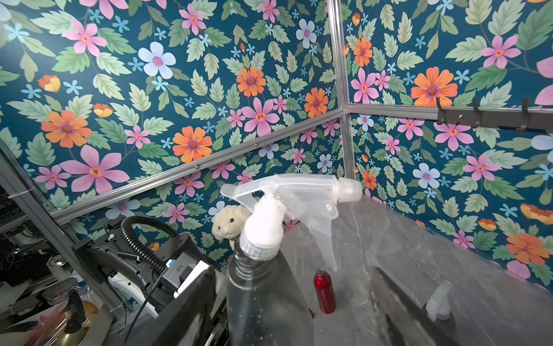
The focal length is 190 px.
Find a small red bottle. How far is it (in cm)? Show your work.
Position in the image: (323, 281)
Opposite edges: (319, 268), (330, 313)
Size in the image = sqrt((330 - 319)^2 + (313 - 268)^2) = 46 px
Physical size: about 12.4 cm
Distance = focal length * physical size / size in the image = 190 * 12.4 / 46 = 51.2 cm
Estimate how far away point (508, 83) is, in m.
0.416
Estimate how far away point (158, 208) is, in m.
0.650
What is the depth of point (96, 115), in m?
0.519
